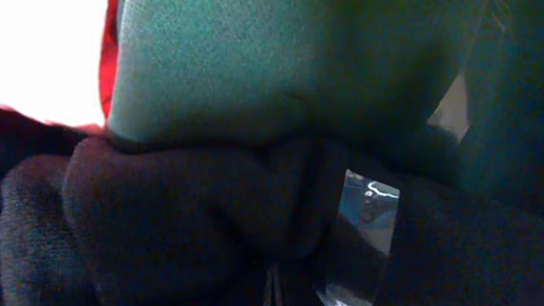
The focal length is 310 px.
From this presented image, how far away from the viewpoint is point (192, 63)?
0.264ft

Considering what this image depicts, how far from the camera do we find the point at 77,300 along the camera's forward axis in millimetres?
61

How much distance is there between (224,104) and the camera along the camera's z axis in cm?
8.5

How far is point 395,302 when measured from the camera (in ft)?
0.262

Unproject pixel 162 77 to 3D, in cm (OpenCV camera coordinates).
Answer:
(-2.9, -2.0, 8.0)

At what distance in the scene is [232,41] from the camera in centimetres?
8.1

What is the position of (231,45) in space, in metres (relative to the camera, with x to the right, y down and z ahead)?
(-0.011, -0.029, 0.081)

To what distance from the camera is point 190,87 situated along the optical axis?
3.24 inches

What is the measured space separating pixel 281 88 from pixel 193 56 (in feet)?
0.084

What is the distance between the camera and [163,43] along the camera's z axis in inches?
3.07

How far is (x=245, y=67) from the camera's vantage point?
0.083 m

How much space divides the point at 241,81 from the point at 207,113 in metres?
0.013

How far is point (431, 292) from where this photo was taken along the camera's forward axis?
0.241 ft

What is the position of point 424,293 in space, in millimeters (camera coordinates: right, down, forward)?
(37, 34, 75)
